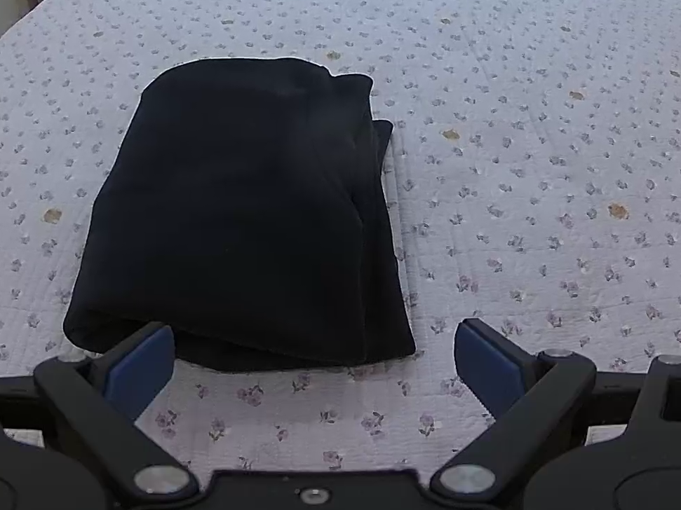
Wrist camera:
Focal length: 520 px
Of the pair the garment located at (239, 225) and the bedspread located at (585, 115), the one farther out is the bedspread.
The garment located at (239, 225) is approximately 23.8 centimeters in width.
